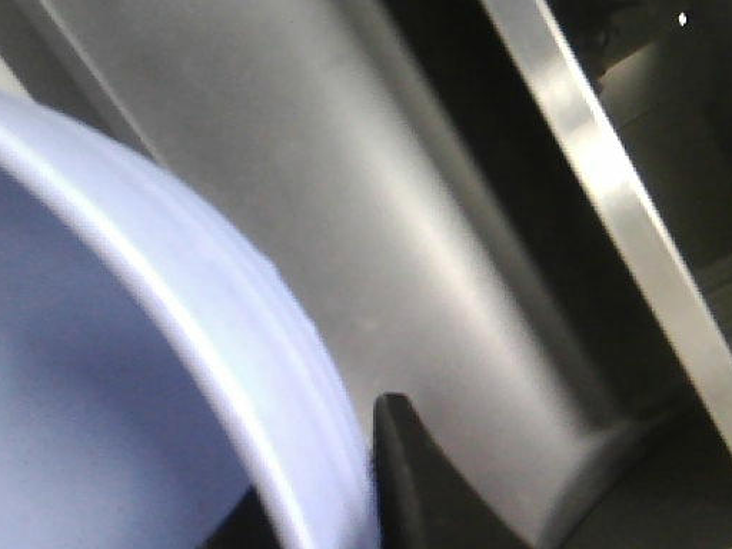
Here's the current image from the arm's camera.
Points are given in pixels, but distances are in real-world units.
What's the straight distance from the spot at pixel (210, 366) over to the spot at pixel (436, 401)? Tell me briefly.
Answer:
Close to 8 inches.
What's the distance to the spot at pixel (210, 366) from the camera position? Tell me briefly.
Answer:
It's 3 inches away.
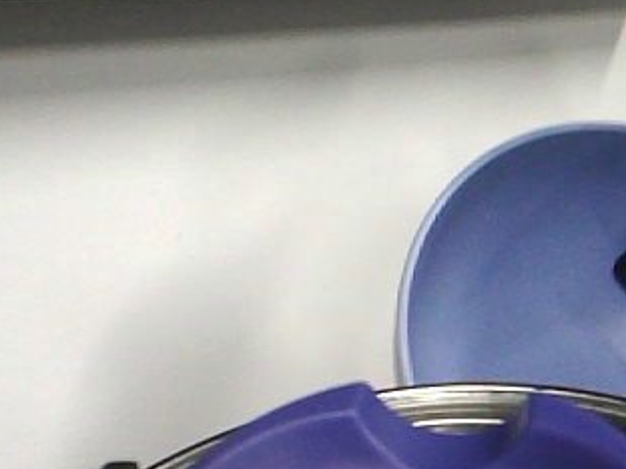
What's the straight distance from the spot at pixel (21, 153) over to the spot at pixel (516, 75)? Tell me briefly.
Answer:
Close to 10 inches.
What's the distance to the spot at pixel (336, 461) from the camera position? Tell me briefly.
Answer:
It's 4 inches away.
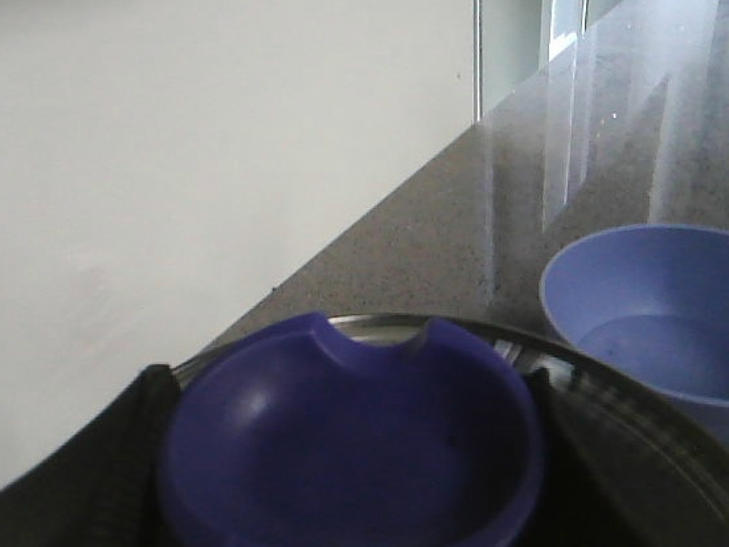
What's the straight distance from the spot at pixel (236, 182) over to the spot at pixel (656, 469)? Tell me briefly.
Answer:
Close to 15 inches.
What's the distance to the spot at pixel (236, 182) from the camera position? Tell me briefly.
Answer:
It's 17 inches away.
